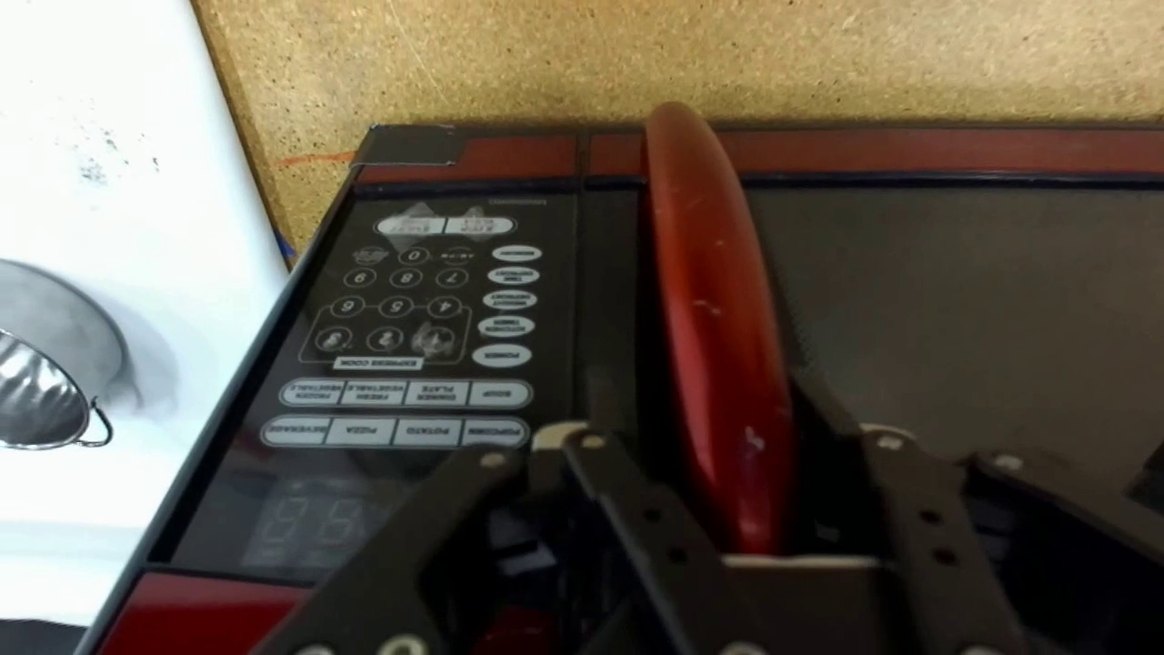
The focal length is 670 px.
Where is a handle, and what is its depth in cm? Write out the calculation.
Location: (713, 278)
Opposite edges: (669, 336), (775, 319)
Size in pixels = sqrt((775 - 669)^2 + (336 - 319)^2) = 107 px
Real size ≈ 2.4 cm
Distance from the camera = focal length * real size / size in pixels = 670 * 2.4 / 107 = 15.0 cm
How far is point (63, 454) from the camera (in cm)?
51.9
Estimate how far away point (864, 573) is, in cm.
9.4
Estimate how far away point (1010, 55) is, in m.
0.306
